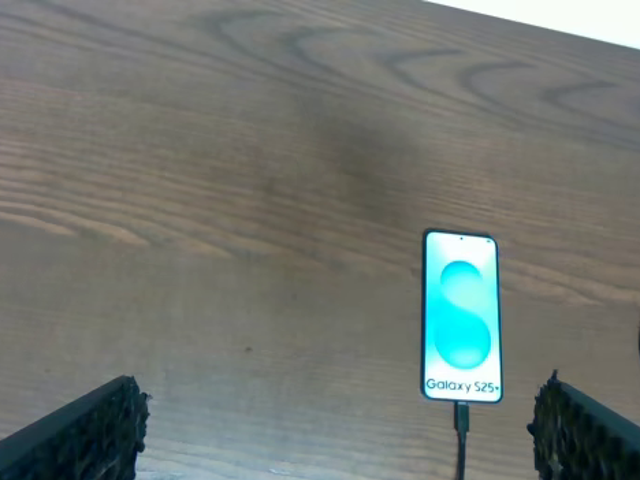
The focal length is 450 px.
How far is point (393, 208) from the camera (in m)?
0.442
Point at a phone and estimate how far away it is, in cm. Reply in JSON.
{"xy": [464, 378], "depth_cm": 39.8}
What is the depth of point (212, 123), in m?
0.436
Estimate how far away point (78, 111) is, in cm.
41.6
